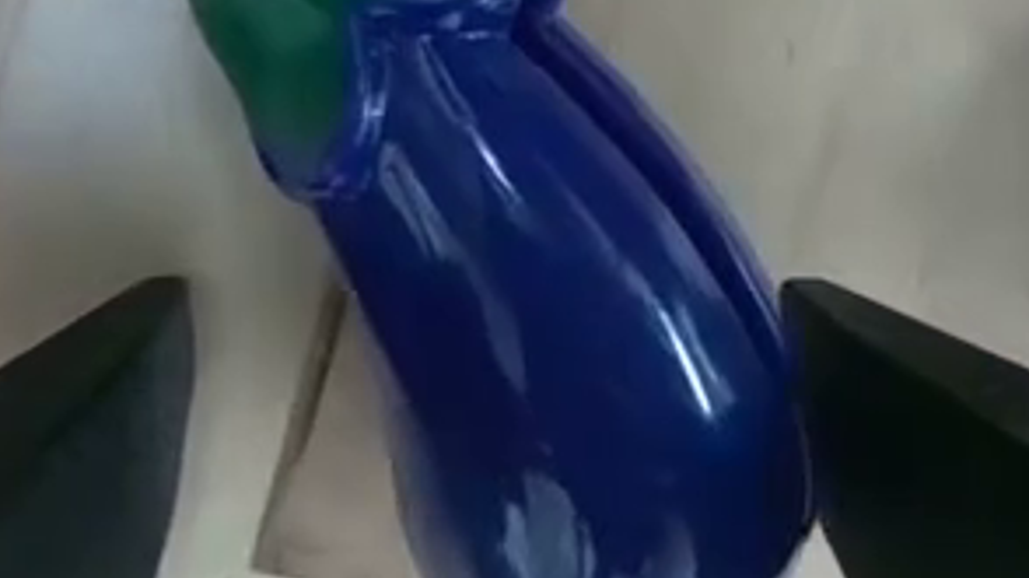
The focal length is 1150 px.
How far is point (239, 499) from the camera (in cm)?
11.5
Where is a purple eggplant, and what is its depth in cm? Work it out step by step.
Position in the image: (526, 366)
Edge pixels: (365, 317), (702, 180)
Size in the image = sqrt((702 - 365)^2 + (317 - 180)^2) = 364 px
True size: about 3.0 cm
Depth = focal length * true size / size in the image = 1150 * 3.0 / 364 = 9.5 cm
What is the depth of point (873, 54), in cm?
11.5
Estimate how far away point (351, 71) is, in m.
0.088
